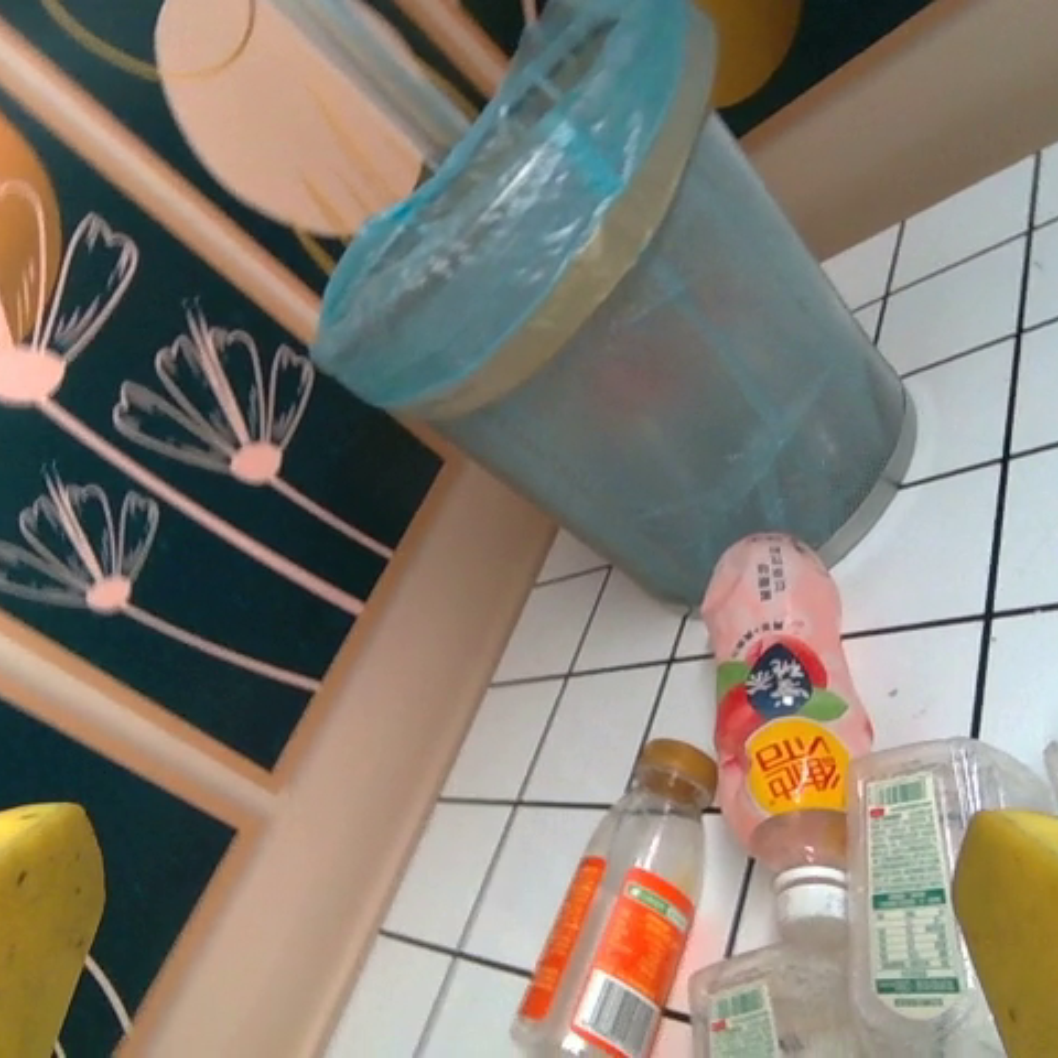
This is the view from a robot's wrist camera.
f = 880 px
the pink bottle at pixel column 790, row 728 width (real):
6.6 cm
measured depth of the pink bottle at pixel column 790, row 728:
36.6 cm
